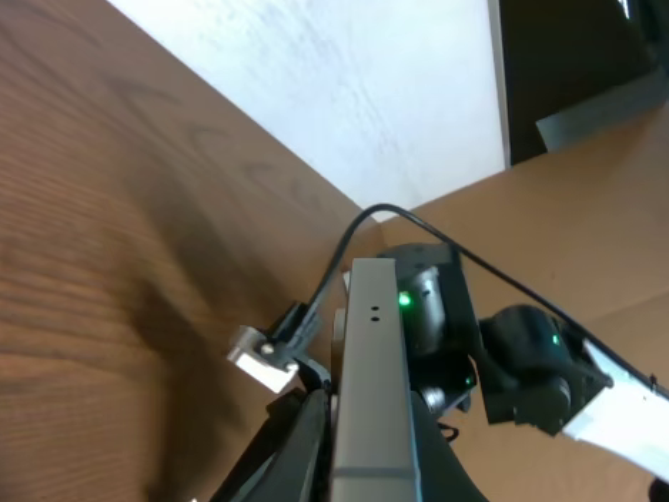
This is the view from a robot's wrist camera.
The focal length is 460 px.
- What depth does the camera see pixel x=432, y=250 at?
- Approximately 32 cm.
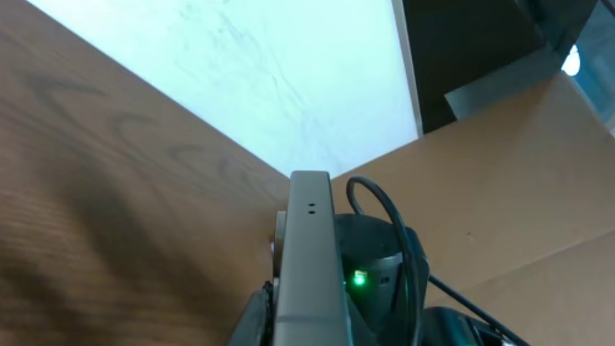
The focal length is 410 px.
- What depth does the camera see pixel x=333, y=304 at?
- Approximately 8 cm.
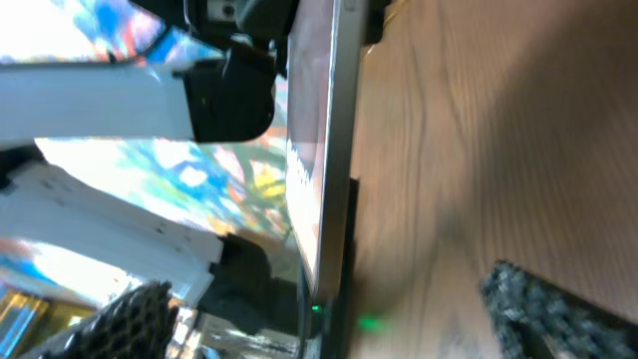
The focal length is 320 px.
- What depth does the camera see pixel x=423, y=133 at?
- Approximately 38 cm.
